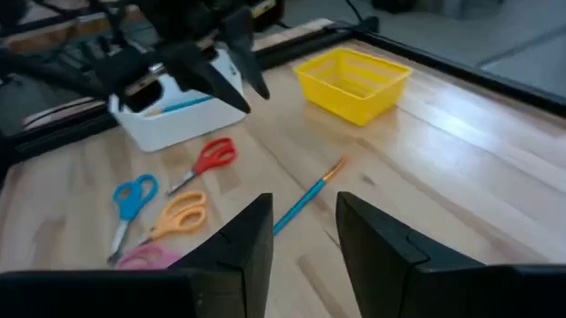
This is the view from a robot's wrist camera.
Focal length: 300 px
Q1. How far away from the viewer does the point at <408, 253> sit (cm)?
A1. Roughly 6.5 centimetres.

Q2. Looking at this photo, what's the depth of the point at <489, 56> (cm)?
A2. Roughly 220.2 centimetres.

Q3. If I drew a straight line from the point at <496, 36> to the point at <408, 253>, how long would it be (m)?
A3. Roughly 3.097 metres.

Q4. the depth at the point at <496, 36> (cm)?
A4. Roughly 241.8 centimetres.

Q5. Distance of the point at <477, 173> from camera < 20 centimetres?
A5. No.

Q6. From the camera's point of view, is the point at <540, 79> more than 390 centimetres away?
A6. No.

